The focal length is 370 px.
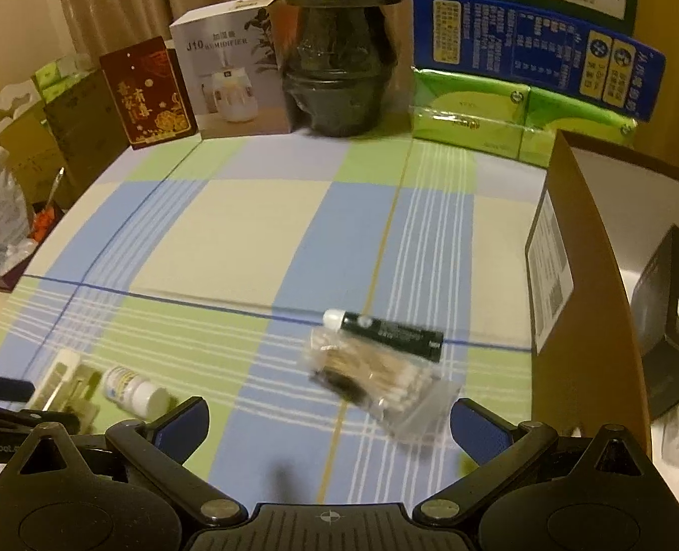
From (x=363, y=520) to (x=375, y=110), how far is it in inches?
18.19

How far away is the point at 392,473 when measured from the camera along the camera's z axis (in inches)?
7.56

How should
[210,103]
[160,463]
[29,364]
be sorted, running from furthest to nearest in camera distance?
[210,103] → [29,364] → [160,463]

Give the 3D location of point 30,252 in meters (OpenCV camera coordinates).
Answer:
(-0.814, -0.086, 0.747)

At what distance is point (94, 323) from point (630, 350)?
0.37 meters

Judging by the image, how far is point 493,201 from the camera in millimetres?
351

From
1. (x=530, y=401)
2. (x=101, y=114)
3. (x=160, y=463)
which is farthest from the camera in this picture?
(x=101, y=114)

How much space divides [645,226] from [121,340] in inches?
17.64

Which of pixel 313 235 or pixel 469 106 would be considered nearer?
pixel 313 235

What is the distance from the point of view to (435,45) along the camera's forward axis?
13.50 inches

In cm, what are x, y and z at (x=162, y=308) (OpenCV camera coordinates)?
(-14.9, 2.6, 29.1)

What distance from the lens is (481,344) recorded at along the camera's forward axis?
0.25m

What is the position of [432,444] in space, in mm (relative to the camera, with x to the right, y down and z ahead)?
(56, 99, 202)

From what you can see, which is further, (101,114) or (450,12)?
(101,114)

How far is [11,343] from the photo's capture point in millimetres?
274

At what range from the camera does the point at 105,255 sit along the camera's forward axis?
345 millimetres

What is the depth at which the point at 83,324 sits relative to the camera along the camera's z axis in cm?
28.5

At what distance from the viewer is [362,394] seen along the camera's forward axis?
229 millimetres

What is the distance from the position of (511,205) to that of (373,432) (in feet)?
0.86

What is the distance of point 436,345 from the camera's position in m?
0.25

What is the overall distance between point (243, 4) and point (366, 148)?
242mm

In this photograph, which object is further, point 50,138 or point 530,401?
point 50,138

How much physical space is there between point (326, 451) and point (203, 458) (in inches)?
3.06
